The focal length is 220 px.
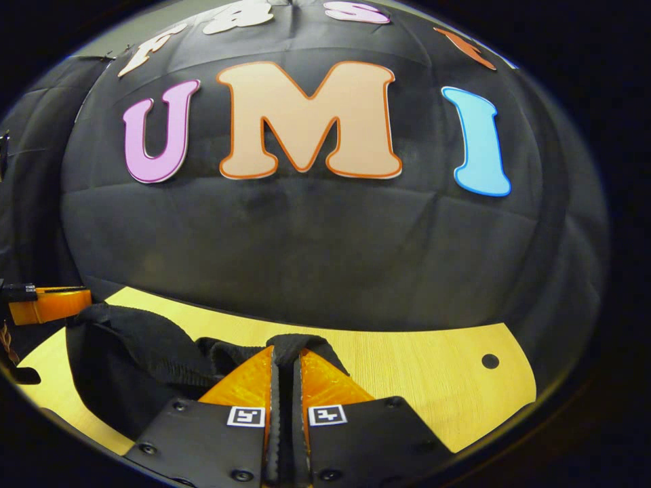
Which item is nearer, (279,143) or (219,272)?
(279,143)

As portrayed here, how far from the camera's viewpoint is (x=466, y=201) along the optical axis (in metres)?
0.39

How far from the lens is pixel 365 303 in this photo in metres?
0.46

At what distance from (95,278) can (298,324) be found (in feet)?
2.44

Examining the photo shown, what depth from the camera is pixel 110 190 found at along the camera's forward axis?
397 mm

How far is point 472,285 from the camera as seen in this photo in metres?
0.44

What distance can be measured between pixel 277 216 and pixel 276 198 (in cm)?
3.8

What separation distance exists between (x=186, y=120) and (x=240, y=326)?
1.739 feet

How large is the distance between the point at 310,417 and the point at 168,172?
552mm

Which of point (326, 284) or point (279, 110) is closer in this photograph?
point (279, 110)

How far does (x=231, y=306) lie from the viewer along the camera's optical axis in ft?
1.56

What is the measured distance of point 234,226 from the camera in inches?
16.69

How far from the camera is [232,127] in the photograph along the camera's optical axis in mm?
357

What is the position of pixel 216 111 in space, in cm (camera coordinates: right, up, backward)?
(-20.3, 32.6, -35.0)

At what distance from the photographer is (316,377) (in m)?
0.09

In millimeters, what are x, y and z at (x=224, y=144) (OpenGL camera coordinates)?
(-187, 233, -375)

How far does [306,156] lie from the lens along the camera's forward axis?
378 mm

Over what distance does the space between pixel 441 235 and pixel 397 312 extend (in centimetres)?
20.8

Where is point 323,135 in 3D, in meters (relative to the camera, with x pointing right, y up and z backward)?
(0.006, 0.224, -0.364)

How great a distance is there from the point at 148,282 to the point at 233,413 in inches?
24.63

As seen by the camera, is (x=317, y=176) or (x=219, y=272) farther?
(x=219, y=272)
